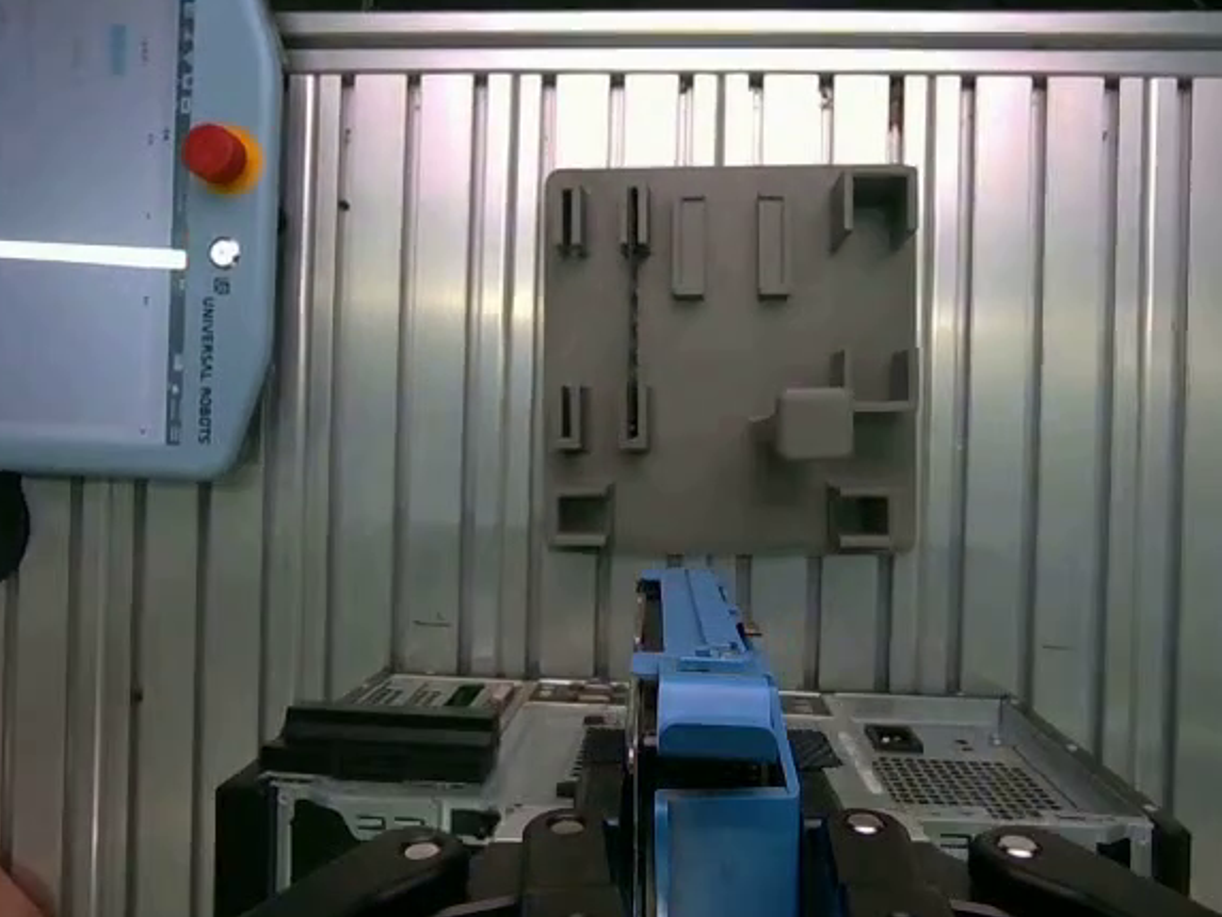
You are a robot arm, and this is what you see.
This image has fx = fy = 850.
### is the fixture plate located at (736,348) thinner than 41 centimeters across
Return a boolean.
True

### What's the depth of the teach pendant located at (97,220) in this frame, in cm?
46.7 centimeters

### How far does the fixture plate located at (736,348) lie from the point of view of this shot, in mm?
473 millimeters

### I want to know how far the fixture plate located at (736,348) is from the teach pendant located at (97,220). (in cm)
36.4 centimeters

